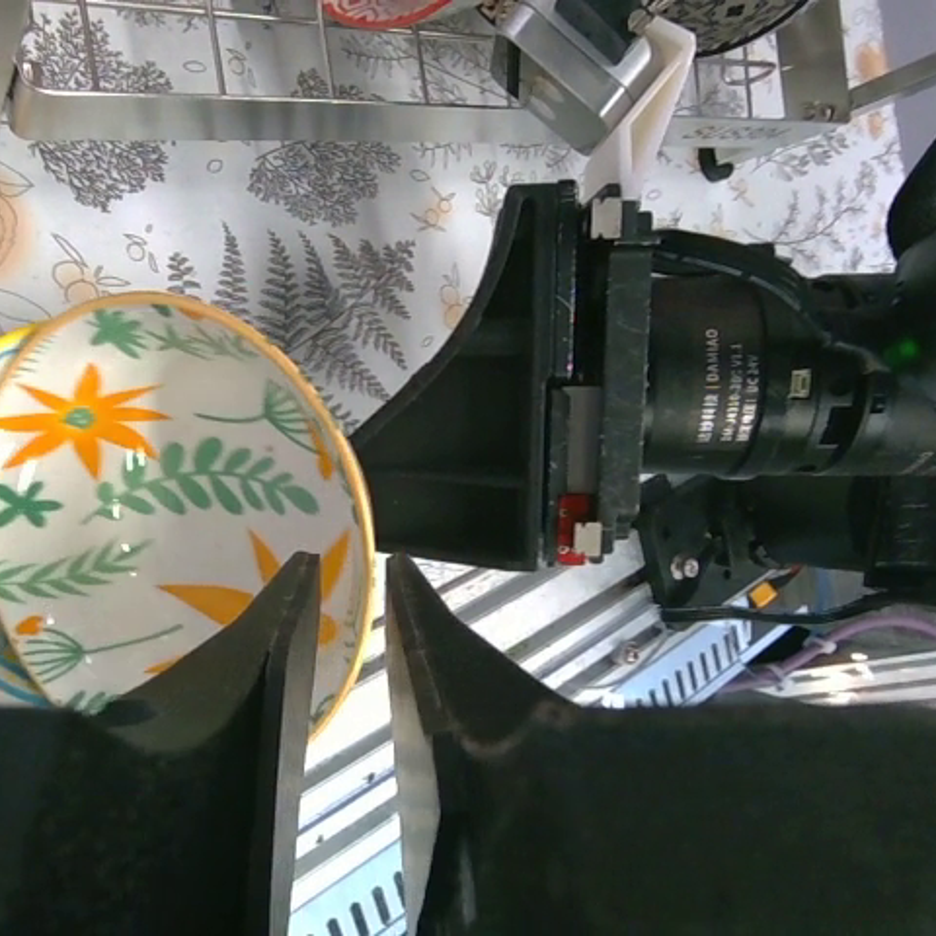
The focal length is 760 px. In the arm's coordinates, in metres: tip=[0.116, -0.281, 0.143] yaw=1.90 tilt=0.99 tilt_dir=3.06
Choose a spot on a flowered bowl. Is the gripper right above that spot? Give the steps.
Flowered bowl: pixel (160, 459)
Going straight down, the gripper lands at: (217, 545)
Offset right in the picture ≈ -0.014 m
Offset up in the picture ≈ 0.024 m
Picture right, in the arm's axes = (cos(yaw), sin(yaw)) = (cos(1.90), sin(1.90)) = (-0.323, 0.946)
Picture up, in the arm's axes = (-sin(yaw), cos(yaw)) = (-0.946, -0.323)
Move = offset right · picture right + offset up · picture up = -0.014 · (-0.323, 0.946) + 0.024 · (-0.946, -0.323) = (-0.018, -0.021) m
New position = tip + move = (0.116, -0.281) + (-0.018, -0.021) = (0.098, -0.302) m
Length of the move = √((-0.018)² + (-0.021)²) = 0.028 m
Lined up (within 0.02 m)? 0.028 ≥ 0.02, so no
